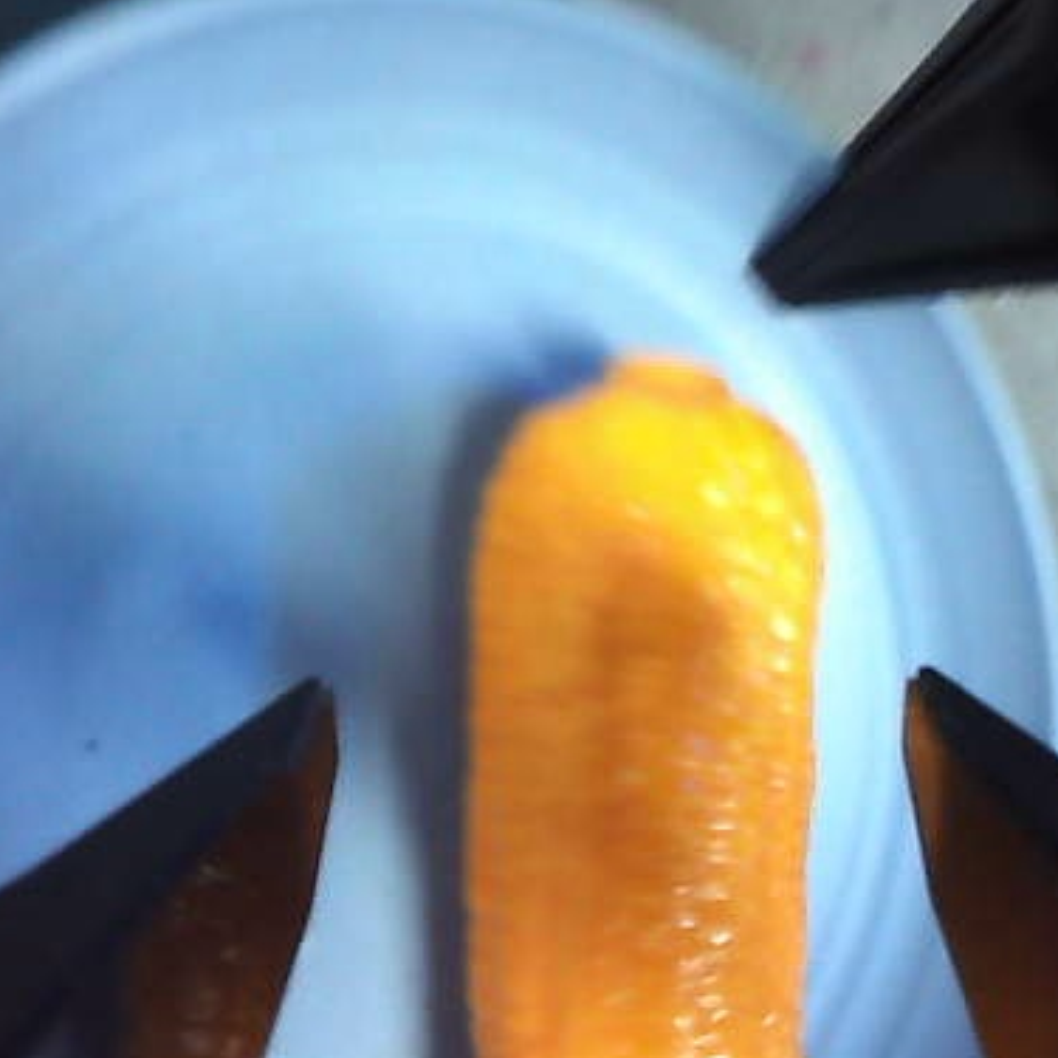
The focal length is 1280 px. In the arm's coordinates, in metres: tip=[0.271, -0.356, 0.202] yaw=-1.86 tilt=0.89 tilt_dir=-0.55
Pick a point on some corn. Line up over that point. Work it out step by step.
Corn: pixel (619, 647)
Going straight down, the gripper lands at: (386, 914)
Error right in the picture ≈ 0.021 m
Error up in the picture ≈ 0.030 m
Picture right, in the arm's axes = (cos(yaw), sin(yaw)) = (cos(-1.86), sin(-1.86)) = (-0.285, -0.958)
Picture up, in the arm's axes = (-sin(yaw), cos(yaw)) = (0.958, -0.285)
Move = error right × picture right + error up × picture up = 0.021 × (-0.285, -0.958) + 0.030 × (0.958, -0.285) = (0.023, -0.029) m
Goal = tip + move = (0.271, -0.356) + (0.023, -0.029) = (0.294, -0.385) m
Length of the move = √(0.023² + (-0.029)²) = 0.037 m
Lined up before the move (within 0.02 m)? 0.037 ≥ 0.02, so no
